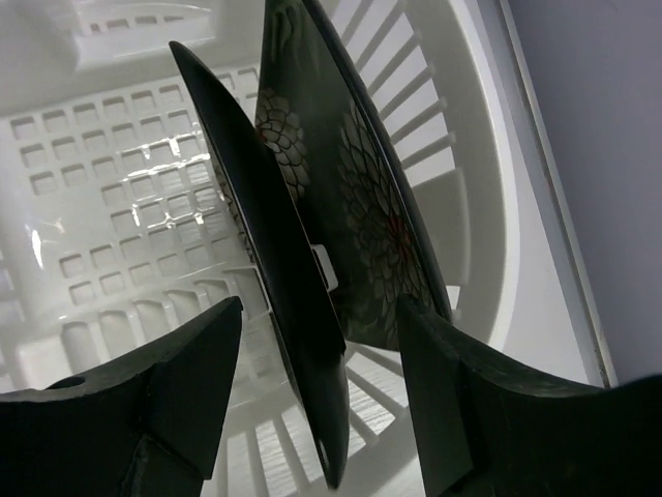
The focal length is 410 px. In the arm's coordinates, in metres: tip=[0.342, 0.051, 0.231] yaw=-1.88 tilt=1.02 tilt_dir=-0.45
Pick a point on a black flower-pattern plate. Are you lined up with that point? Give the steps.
Black flower-pattern plate: pixel (308, 333)
Going straight down, the gripper lands at: (312, 304)
Error right in the image: about -0.002 m
Error up in the image: about -0.011 m
Image right, in the arm's axes = (cos(yaw), sin(yaw)) = (cos(-1.88), sin(-1.88)) = (-0.304, -0.953)
Image up, in the arm's axes = (-sin(yaw), cos(yaw)) = (0.953, -0.304)
Move = error right * image right + error up * image up = -0.002 * (-0.304, -0.953) + (-0.011) * (0.953, -0.304) = (-0.010, 0.005) m
Goal = tip + move = (0.342, 0.051) + (-0.010, 0.005) = (0.332, 0.056) m
Distance to move = sqrt((-0.010)^2 + 0.005^2) = 0.011 m
Lined up (within 0.02 m)? 0.011 < 0.02, so yes
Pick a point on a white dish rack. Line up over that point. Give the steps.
White dish rack: pixel (120, 245)
Going straight down, the gripper lands at: (312, 304)
Error right in the image: about -0.120 m
Error up in the image: about 0.048 m
Image right, in the arm's axes = (cos(yaw), sin(yaw)) = (cos(-1.88), sin(-1.88)) = (-0.304, -0.953)
Image up, in the arm's axes = (-sin(yaw), cos(yaw)) = (0.953, -0.304)
Move = error right * image right + error up * image up = -0.120 * (-0.304, -0.953) + 0.048 * (0.953, -0.304) = (0.082, 0.100) m
Goal = tip + move = (0.342, 0.051) + (0.082, 0.100) = (0.424, 0.151) m
Distance to move = sqrt(0.082^2 + 0.100^2) = 0.129 m
Already lined up (within 0.02 m)? 0.129 >= 0.02, so no
